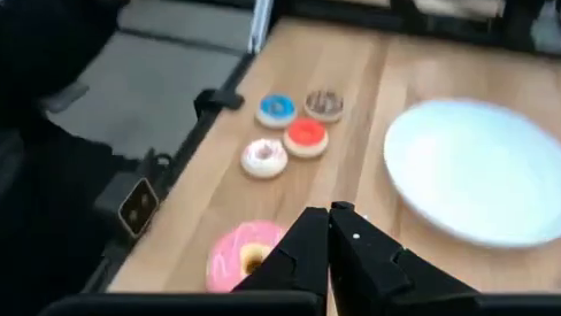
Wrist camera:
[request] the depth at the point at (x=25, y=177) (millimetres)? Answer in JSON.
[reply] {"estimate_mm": 578}
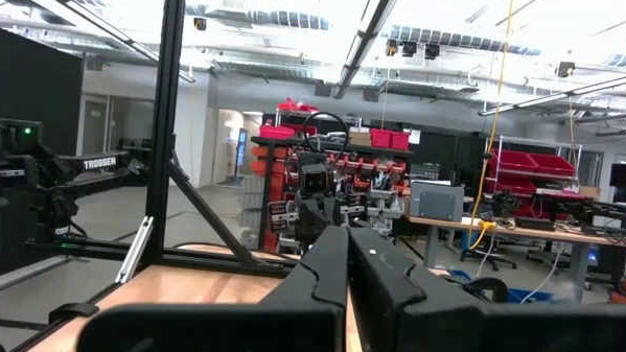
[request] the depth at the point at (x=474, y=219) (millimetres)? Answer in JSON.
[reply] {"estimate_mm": 2235}
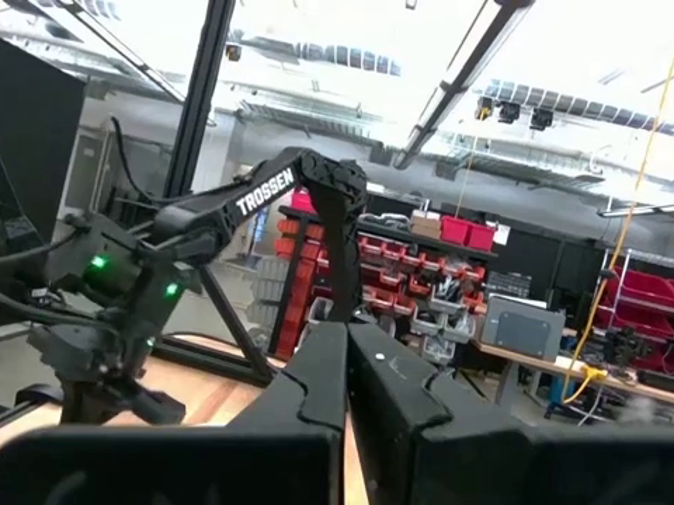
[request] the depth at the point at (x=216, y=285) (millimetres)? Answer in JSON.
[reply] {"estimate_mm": 734}
